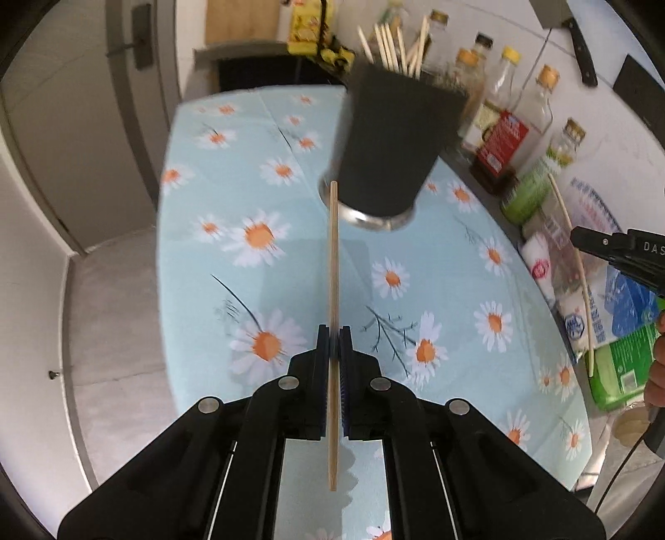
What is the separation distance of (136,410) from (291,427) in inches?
47.25

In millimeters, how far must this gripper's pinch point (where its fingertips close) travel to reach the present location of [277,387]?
58

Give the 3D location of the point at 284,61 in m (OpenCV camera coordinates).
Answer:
(-0.166, -0.725, 0.659)

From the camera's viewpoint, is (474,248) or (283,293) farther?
(474,248)

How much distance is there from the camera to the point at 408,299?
231 mm

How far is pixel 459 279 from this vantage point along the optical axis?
0.835 feet

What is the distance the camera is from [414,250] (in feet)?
0.861

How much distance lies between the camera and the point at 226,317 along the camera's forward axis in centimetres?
19.3

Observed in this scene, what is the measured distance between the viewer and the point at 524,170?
0.315m

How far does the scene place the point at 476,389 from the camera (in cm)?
19.3

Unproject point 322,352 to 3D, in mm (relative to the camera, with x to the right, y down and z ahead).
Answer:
(-4, 32, 98)

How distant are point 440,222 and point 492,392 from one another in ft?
0.677

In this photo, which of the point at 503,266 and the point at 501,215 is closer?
the point at 503,266

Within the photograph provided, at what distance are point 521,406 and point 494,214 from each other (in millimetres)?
281

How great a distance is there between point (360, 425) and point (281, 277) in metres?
0.167

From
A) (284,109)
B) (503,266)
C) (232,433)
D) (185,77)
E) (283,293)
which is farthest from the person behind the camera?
(185,77)

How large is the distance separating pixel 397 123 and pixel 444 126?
0.042m

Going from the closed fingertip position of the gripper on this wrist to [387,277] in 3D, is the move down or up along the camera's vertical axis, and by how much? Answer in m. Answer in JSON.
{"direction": "up", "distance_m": 0.028}

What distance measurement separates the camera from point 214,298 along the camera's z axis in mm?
198

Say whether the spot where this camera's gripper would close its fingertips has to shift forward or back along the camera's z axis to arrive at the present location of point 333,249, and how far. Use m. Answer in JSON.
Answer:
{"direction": "forward", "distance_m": 0.022}

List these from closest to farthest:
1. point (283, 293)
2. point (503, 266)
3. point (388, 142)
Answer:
point (388, 142) < point (283, 293) < point (503, 266)

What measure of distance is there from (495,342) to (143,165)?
1.310 m

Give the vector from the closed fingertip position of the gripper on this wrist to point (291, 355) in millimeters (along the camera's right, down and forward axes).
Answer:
(-31, 30, 57)

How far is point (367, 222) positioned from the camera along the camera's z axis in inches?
10.29

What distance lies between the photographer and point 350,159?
21.2cm

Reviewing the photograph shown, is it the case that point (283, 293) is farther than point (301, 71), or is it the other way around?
point (301, 71)

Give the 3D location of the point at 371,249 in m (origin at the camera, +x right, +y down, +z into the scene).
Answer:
(0.039, -0.020, 0.252)
